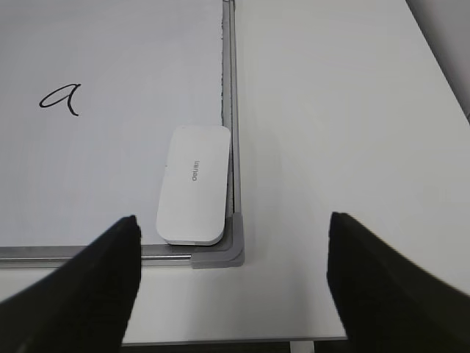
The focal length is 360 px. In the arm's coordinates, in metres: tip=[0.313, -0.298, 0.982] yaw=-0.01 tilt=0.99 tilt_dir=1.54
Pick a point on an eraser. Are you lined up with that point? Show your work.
Eraser: at (194, 184)
Spot straight below the gripper: (224, 330)
Gap right in the image ≈ -0.028 m
Gap up in the image ≈ 0.121 m
Image right, in the arm's axes = (cos(yaw), sin(yaw)) = (cos(-0.01), sin(-0.01)) = (1.000, -0.010)
Image up, in the arm's axes = (-sin(yaw), cos(yaw)) = (0.010, 1.000)
Move = gap right · image right + gap up · image up = -0.028 · (1.000, -0.010) + 0.121 · (0.010, 1.000) = (-0.027, 0.121) m
New position = tip + move = (0.313, -0.298) + (-0.027, 0.121) = (0.286, -0.177) m
Distance to move = √((-0.027)² + 0.121²) = 0.124 m
Lined up (within 0.02 m)? 0.124 ≥ 0.02, so no
